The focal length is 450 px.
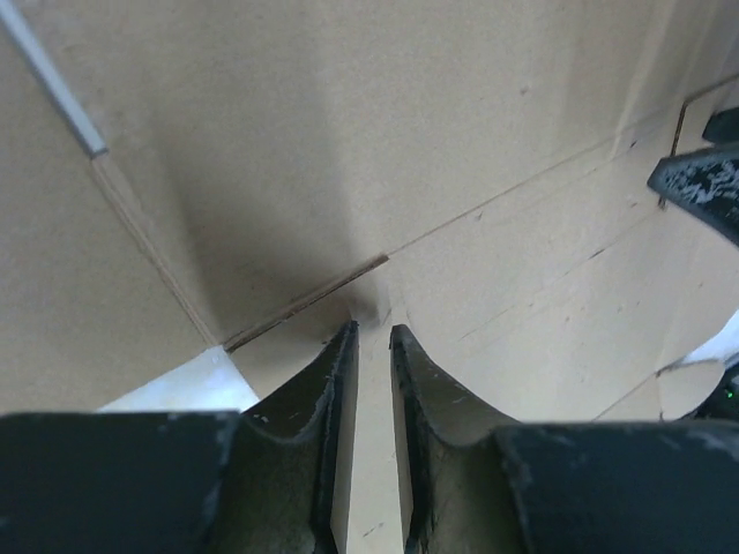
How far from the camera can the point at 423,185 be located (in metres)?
0.133

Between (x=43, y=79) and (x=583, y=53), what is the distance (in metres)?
0.139

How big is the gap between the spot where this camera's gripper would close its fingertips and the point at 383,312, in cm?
0.9

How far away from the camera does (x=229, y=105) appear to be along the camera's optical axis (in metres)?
0.096

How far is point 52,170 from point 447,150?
96 mm

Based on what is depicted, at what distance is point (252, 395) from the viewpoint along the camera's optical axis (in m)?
0.143

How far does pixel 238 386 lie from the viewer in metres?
0.139

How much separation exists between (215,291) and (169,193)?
0.096 ft

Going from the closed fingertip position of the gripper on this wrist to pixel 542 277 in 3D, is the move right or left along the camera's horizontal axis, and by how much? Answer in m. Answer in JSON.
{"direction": "right", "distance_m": 0.069}

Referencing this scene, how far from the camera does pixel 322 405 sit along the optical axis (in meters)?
0.083

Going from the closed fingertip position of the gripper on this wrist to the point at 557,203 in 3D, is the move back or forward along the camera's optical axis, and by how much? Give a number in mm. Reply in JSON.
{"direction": "forward", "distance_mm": 19}

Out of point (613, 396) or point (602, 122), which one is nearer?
point (602, 122)

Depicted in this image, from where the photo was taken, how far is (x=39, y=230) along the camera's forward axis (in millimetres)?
91

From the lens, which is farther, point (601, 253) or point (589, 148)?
point (601, 253)

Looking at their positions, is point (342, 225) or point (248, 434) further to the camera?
point (342, 225)

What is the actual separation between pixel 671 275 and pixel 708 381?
0.762ft

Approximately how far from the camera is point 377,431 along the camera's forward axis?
188 mm

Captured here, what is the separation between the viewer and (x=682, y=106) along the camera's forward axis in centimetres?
17.8

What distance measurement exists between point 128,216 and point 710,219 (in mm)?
179

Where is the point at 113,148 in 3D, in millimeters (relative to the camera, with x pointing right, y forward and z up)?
(-52, 89, 26)

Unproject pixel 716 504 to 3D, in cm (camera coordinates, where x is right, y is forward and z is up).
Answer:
(2.3, 3.0, -1.5)

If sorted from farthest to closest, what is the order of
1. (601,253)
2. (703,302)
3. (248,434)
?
(703,302), (601,253), (248,434)

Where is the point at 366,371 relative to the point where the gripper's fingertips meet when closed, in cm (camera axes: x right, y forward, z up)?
(-0.4, 1.6, -1.5)

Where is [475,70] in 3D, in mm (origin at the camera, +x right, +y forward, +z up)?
(27, 121, 56)

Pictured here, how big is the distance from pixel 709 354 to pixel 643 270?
22.0cm

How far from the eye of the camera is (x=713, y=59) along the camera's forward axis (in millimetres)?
171

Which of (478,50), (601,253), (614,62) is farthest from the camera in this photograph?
(601,253)
